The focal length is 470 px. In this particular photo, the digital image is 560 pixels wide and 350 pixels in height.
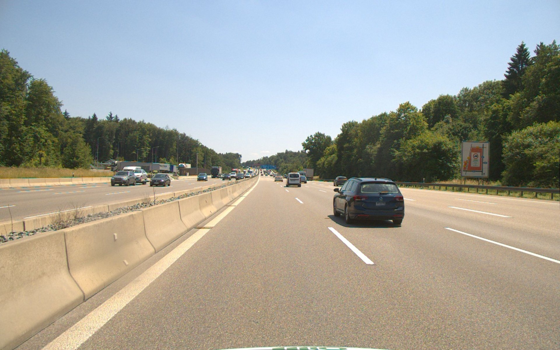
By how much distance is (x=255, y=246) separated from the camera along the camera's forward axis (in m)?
10.3

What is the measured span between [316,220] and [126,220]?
30.0ft

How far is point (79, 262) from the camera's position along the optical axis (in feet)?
19.3

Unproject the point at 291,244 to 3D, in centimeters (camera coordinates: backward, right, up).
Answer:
(-1069, 16, -156)

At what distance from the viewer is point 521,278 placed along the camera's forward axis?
23.8ft

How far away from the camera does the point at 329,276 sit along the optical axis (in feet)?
23.7

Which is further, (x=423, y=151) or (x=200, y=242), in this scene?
(x=423, y=151)

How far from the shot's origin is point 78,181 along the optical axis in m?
60.2

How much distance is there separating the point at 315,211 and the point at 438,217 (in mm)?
5086

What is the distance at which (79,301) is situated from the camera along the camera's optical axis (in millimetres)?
5424

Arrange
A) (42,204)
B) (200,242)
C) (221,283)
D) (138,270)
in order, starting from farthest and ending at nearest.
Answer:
(42,204) > (200,242) > (138,270) > (221,283)

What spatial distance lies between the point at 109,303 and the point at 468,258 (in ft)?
21.3

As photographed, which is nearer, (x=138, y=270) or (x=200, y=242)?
(x=138, y=270)

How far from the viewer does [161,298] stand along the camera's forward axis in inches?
231

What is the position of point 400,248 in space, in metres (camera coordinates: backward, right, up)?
(-10.20, 2.52, -1.56)

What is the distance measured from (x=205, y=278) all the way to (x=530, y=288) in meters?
4.61

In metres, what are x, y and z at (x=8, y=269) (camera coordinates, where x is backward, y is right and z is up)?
(-4.32, -2.54, -0.85)

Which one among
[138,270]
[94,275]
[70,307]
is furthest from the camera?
[138,270]

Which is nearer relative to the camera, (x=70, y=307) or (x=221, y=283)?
(x=70, y=307)

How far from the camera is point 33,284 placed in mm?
4753

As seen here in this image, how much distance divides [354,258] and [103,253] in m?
4.50

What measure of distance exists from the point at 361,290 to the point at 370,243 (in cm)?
466

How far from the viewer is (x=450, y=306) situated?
564 centimetres
